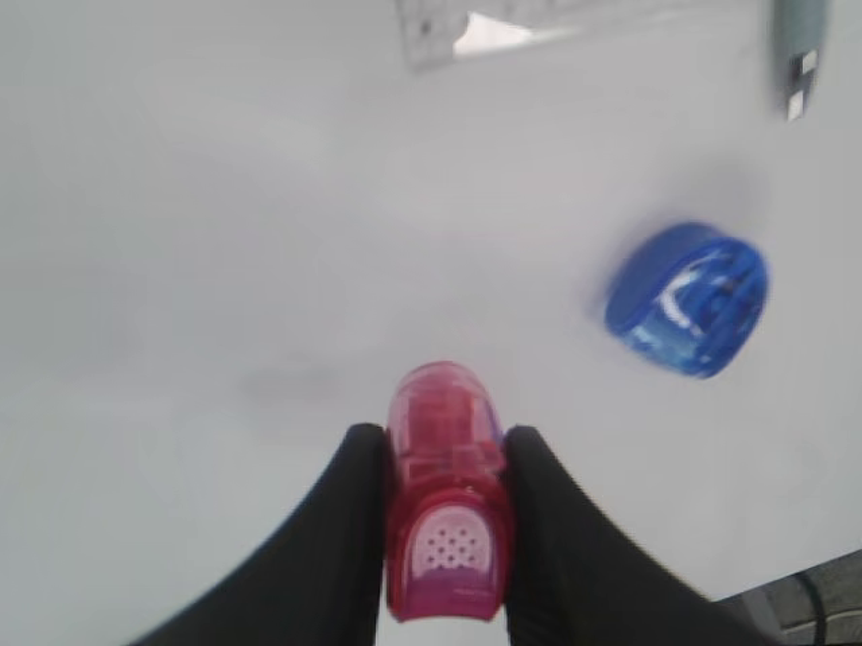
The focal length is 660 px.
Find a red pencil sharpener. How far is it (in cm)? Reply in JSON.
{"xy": [450, 524], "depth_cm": 9.2}
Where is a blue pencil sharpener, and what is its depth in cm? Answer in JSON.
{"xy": [687, 299], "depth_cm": 17.9}
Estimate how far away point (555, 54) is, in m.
0.164
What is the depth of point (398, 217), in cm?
17.3
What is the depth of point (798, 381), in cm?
21.7
